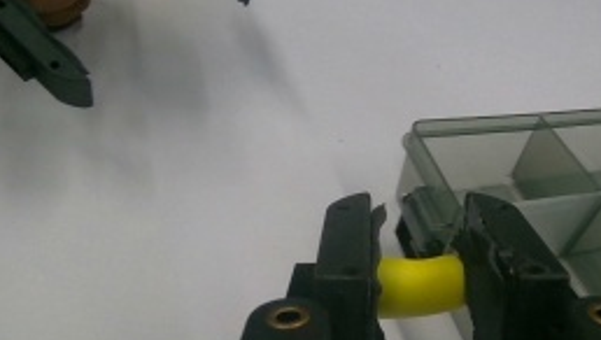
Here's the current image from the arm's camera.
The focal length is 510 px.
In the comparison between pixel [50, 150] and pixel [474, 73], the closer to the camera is pixel [50, 150].
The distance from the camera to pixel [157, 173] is 23 cm.
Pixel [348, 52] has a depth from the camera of 32 cm.
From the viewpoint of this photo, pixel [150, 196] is 22 cm away.
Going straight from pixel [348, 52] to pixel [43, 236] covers 20 cm.
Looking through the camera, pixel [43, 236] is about 21 cm away.
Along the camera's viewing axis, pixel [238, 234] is 21 cm out.
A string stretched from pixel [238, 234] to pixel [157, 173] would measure 5 cm.
